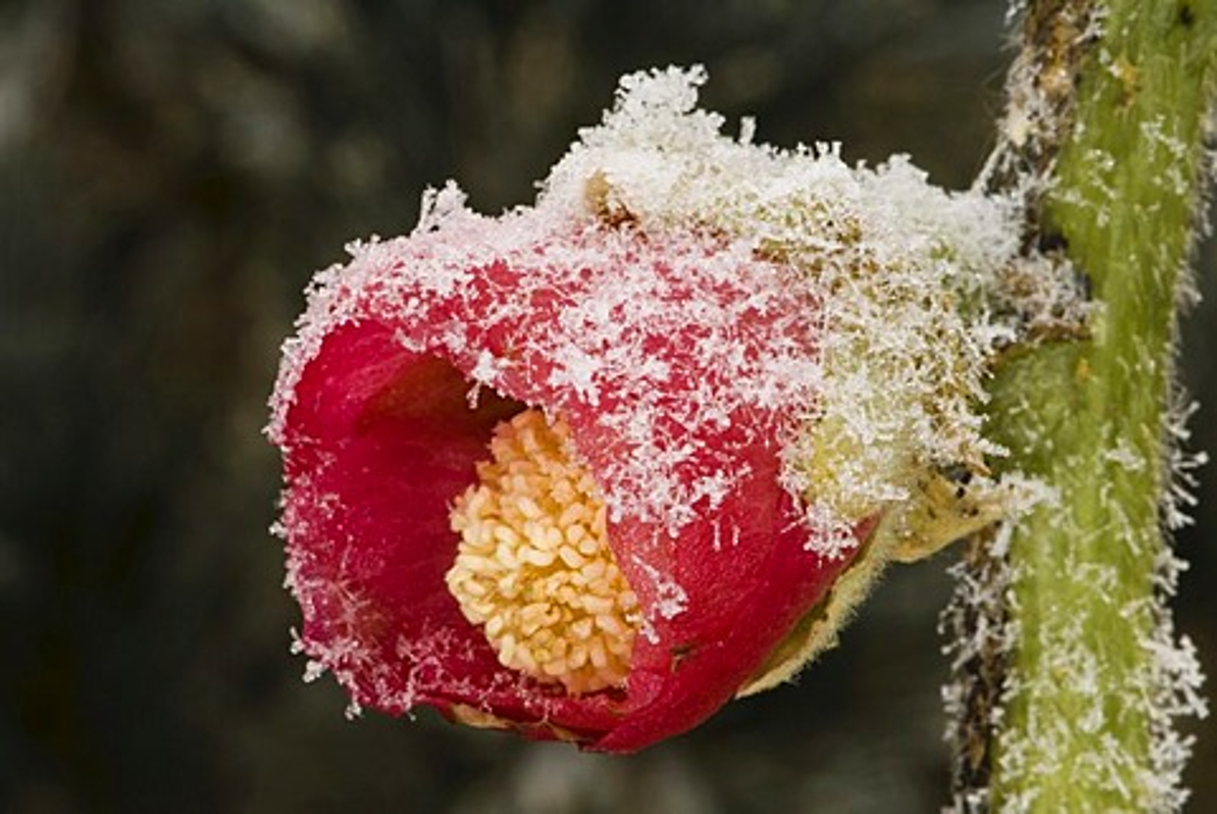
The estimated width of the red flower near (566, 485) is 3.8 centimeters.
From the lens, the red flower near (566, 485) is about 18.7 centimeters away.
